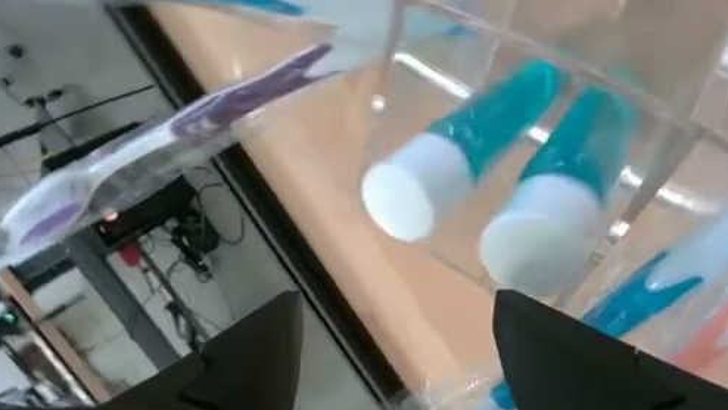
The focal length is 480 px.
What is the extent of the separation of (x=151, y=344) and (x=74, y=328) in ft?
1.902

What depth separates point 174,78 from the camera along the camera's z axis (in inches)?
12.16

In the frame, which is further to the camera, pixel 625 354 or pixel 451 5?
pixel 451 5

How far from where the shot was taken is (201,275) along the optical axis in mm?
2714

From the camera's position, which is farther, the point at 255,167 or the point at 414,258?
the point at 255,167

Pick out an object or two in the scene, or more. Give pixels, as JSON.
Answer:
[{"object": "clear plastic cup", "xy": [643, 115]}]

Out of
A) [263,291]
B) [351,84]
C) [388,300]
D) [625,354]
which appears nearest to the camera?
[625,354]

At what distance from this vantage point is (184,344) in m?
2.710

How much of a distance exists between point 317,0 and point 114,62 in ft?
7.688

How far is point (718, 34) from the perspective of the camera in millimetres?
141

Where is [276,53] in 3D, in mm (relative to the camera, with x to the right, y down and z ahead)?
(-47, -81, 257)

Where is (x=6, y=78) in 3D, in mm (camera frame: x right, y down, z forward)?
(-2350, -828, 3080)

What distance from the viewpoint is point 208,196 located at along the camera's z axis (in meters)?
2.237

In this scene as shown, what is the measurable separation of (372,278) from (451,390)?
9.2 cm

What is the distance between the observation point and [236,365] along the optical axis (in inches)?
2.72

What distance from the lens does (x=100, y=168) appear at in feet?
0.466

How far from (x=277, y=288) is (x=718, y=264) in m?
2.252

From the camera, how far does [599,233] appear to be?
10.6cm
